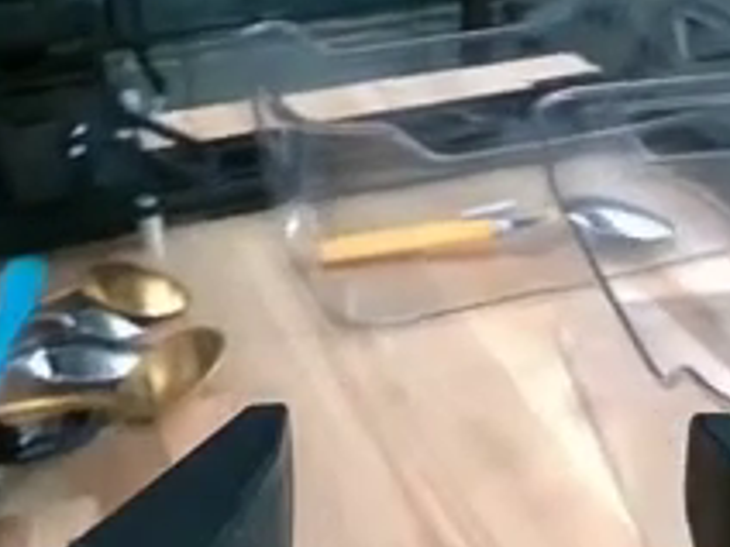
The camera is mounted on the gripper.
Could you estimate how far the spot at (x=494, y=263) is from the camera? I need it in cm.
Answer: The z-distance from the camera to the spot at (x=494, y=263) is 56.1 centimetres.
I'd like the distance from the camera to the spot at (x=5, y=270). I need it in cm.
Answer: The distance between the lens and the spot at (x=5, y=270) is 58.6 centimetres.
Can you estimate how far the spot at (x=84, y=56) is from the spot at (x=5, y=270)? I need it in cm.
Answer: Measured in 3D, the distance from the spot at (x=5, y=270) to the spot at (x=84, y=56) is 11.9 centimetres.
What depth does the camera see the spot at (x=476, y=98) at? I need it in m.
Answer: Seen from the camera, the spot at (x=476, y=98) lies at a depth of 0.732 metres.
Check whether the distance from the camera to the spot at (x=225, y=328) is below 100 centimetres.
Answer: yep
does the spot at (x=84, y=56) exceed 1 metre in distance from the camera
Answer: nope
